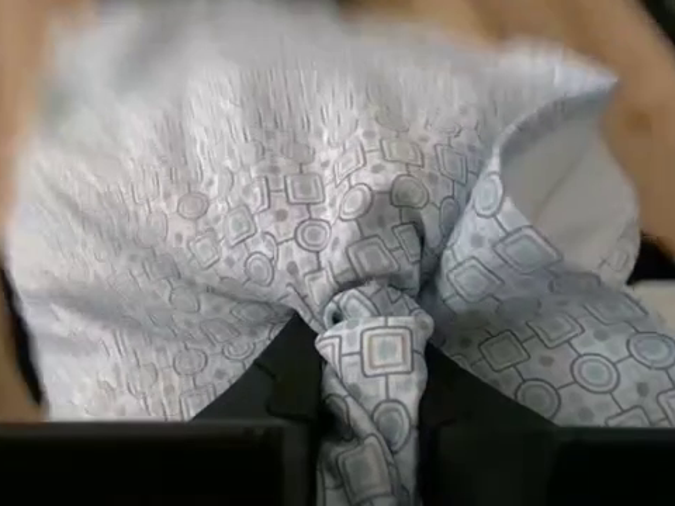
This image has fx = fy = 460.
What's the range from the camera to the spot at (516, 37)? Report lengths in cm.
It's 31.8 centimeters away.
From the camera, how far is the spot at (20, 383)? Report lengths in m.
0.242 meters, roughly.
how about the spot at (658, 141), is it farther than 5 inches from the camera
Yes
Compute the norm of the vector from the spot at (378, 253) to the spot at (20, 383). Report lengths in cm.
Estimated: 24.5 centimeters.
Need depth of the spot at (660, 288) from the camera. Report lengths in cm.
23.3 centimeters from the camera.
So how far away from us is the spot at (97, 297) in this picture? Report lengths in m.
Looks like 0.152 meters.
